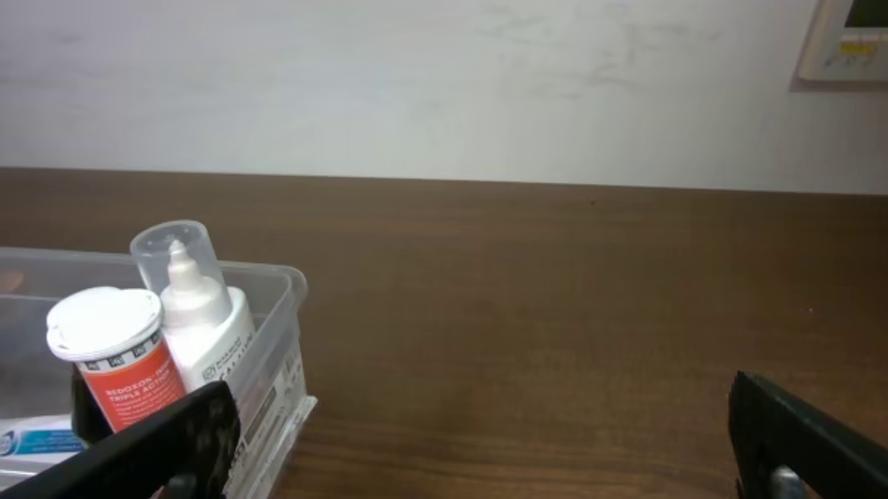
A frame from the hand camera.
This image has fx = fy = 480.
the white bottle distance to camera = 21.6 cm
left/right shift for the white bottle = 11.8 cm to the left
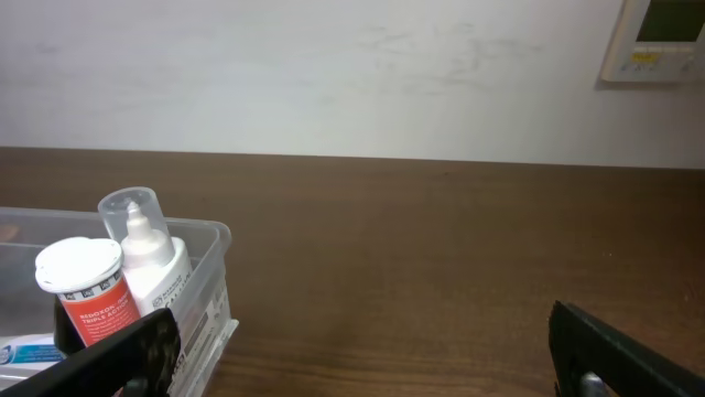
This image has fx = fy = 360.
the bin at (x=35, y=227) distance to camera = 28.4 cm
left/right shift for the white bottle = 11.8 cm to the left
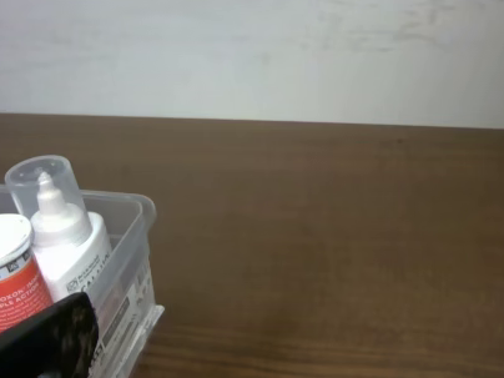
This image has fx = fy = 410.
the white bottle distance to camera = 21.7 cm
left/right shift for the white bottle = 11.9 cm to the left
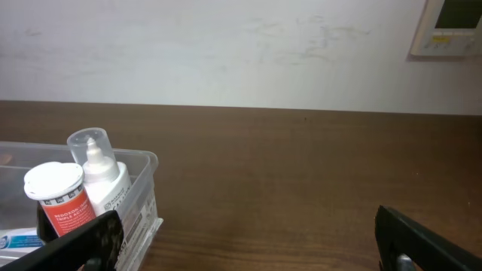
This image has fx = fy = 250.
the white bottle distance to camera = 21.8 cm
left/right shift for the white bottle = 11.8 cm to the left
